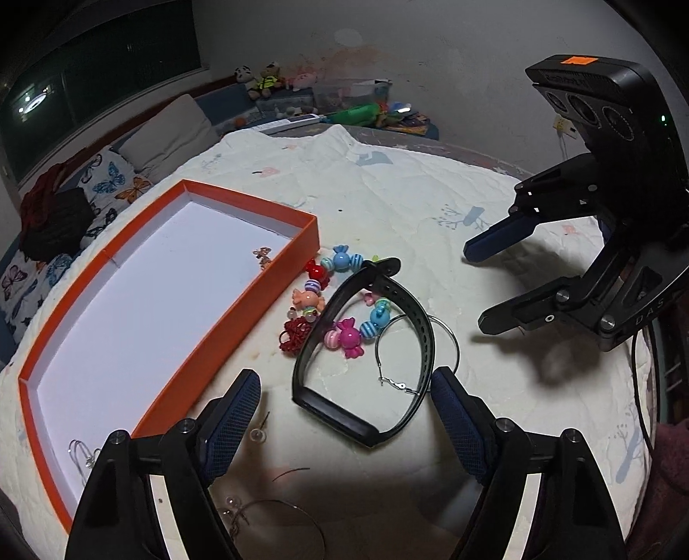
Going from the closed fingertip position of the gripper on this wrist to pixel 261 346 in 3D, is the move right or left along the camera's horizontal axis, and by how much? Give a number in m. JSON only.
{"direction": "left", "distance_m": 0.050}

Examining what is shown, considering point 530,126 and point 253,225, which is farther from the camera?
point 530,126

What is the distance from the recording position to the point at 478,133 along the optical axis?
1.23m

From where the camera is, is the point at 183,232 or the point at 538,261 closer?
the point at 538,261

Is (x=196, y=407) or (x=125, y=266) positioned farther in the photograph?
(x=125, y=266)

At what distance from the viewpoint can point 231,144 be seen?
1.202 feet

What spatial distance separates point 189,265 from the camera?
19.2cm

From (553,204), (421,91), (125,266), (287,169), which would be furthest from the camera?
(421,91)

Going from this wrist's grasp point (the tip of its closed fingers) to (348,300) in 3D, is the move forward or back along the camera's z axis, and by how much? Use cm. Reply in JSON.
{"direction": "forward", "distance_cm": 2.8}

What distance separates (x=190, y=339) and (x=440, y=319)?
162 millimetres

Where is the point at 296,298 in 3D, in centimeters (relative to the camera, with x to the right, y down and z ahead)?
(-2.9, 0.0, 15.8)

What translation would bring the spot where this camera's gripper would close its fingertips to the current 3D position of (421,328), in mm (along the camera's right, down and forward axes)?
(44, -18, 15)

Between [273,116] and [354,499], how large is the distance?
1953mm

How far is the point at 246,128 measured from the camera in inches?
56.63

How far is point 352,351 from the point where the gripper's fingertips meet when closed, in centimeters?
1.5

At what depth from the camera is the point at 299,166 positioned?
0.935 feet

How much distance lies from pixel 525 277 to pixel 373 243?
12.4 centimetres

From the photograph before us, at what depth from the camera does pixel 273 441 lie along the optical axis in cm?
11.9

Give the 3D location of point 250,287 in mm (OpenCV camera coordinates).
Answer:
(-54, -6, 145)

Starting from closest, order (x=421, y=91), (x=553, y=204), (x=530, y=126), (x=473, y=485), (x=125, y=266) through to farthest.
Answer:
(x=473, y=485), (x=553, y=204), (x=125, y=266), (x=530, y=126), (x=421, y=91)

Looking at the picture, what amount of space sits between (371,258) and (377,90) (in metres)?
1.57

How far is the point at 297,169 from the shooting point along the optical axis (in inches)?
11.00

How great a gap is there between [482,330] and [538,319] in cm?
3.5

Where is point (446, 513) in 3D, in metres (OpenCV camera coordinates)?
(0.049, 0.104, 0.090)

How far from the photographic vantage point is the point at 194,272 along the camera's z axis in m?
0.19

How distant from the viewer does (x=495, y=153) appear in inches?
49.68

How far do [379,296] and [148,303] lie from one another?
0.18m
